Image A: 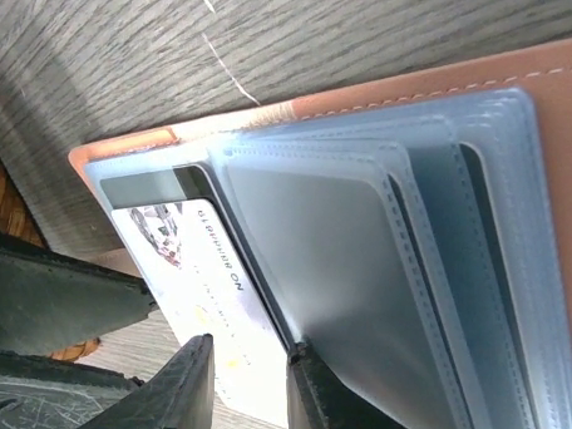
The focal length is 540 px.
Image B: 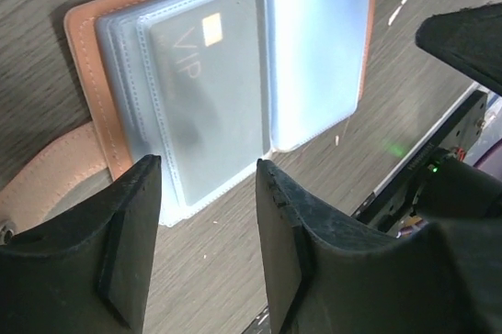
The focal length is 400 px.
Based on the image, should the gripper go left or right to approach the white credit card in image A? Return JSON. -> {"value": "left"}
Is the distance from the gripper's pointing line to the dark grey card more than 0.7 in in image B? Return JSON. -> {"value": true}
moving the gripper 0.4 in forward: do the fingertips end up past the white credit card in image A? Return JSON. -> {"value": false}
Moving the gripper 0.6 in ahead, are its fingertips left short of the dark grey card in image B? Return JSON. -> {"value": true}
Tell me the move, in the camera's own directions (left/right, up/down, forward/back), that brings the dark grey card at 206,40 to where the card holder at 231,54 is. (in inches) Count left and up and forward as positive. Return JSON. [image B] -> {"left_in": -0.4, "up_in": -0.1, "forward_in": 0.4}
